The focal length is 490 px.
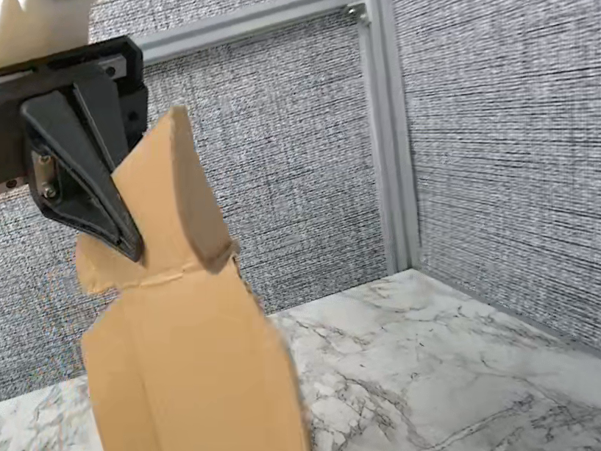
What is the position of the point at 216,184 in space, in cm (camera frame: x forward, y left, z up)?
(79.1, 14.1, 5.9)

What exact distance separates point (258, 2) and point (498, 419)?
60.4cm

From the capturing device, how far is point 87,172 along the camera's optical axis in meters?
0.20

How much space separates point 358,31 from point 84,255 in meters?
0.68

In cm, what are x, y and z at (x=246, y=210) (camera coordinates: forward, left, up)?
(81.1, 9.7, 2.1)

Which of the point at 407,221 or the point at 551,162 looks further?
the point at 407,221

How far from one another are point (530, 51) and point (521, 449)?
1.193 ft

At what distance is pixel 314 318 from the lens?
2.394 ft

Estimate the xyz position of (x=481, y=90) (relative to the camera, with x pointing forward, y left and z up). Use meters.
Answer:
(0.655, -0.199, 0.141)

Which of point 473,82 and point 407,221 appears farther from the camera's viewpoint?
point 407,221

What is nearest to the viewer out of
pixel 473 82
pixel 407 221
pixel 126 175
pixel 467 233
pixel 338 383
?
pixel 126 175

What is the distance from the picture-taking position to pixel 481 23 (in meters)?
0.64

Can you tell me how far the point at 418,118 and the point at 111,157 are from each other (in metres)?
0.64

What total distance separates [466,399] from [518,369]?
6.9 centimetres

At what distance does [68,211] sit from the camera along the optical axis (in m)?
0.21

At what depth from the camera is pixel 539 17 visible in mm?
558

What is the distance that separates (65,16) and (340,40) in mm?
668

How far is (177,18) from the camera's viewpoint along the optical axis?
739 mm

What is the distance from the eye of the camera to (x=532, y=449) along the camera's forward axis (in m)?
0.43

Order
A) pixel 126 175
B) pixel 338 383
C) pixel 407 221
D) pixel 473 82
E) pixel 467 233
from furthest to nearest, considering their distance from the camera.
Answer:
pixel 407 221 → pixel 467 233 → pixel 473 82 → pixel 338 383 → pixel 126 175

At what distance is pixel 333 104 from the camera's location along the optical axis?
831mm

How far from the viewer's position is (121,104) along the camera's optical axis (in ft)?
0.80

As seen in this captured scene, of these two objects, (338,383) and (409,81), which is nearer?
(338,383)
